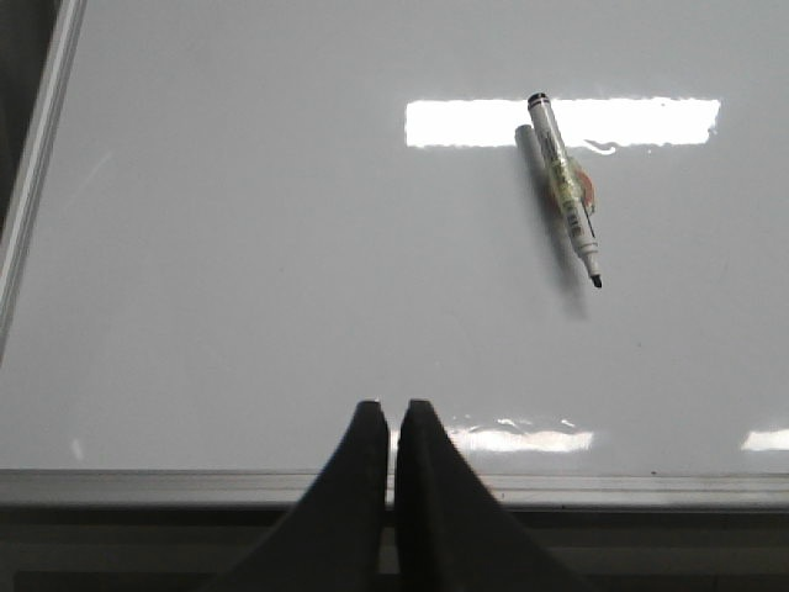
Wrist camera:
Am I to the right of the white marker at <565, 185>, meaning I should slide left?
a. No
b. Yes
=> a
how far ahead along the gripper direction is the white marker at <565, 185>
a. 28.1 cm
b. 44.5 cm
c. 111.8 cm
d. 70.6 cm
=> a
